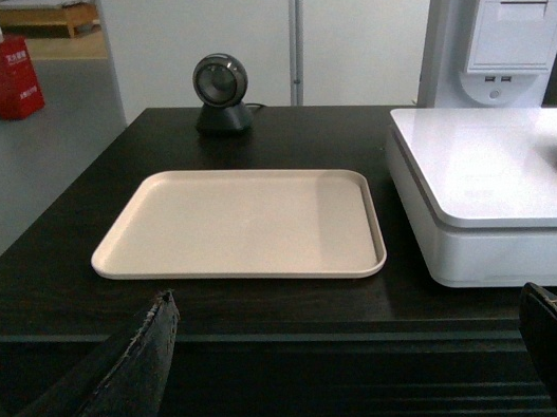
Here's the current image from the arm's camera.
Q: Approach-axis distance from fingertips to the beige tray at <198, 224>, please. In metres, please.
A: 0.350m
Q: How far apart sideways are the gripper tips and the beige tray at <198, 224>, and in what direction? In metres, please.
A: left by 0.138m
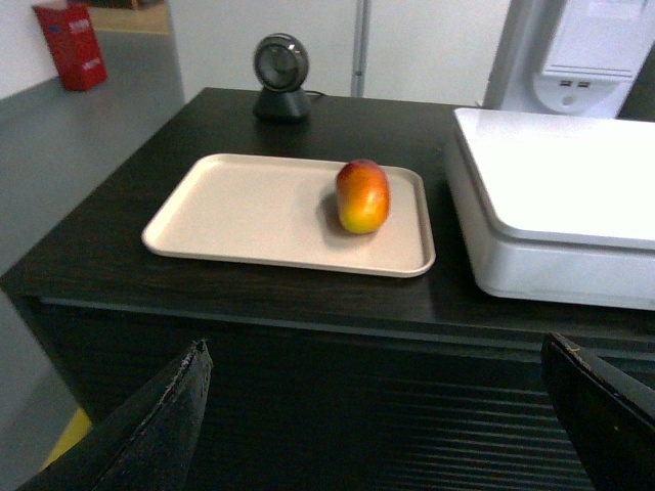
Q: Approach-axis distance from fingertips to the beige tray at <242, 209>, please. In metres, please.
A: 0.380m
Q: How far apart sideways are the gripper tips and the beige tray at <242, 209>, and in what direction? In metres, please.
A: left by 0.121m
